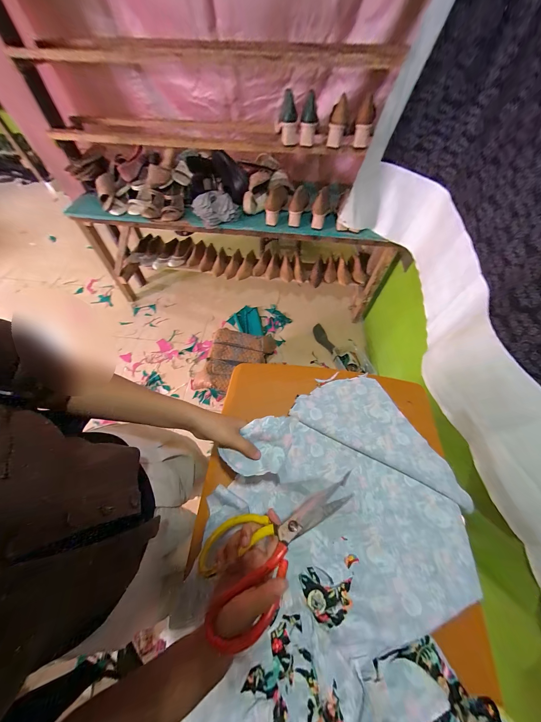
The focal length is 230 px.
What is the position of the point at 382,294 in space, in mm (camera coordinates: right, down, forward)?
(599, -355, 1250)

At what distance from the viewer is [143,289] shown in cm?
161.5

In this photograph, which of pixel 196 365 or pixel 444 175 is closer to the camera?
pixel 444 175

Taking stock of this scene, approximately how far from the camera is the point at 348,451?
19.32 inches

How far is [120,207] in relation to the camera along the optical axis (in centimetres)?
105.1

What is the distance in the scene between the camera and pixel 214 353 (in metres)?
1.11

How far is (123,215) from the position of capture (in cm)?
104.3

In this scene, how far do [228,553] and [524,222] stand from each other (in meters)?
0.82

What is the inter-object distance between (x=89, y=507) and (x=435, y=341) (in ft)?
2.70

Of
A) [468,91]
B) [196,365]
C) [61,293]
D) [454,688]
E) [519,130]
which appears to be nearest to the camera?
[454,688]

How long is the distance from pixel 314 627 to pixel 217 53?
145.2 cm

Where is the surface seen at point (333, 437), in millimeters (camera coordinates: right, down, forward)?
(134, 163, 499)

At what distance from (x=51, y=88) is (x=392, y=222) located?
57.01 inches

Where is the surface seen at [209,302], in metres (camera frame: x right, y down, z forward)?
(-0.435, -0.415, 1.650)

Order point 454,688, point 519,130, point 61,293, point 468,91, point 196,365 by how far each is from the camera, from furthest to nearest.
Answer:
point 61,293
point 196,365
point 468,91
point 519,130
point 454,688

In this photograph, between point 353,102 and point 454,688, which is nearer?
point 454,688

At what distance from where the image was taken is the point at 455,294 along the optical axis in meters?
0.66

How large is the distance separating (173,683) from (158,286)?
1751 mm

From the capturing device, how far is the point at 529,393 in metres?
0.45

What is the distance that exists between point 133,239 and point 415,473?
196.8 centimetres

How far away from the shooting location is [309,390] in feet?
1.84

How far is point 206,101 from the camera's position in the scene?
0.96 meters

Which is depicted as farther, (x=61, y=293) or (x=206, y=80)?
(x=61, y=293)
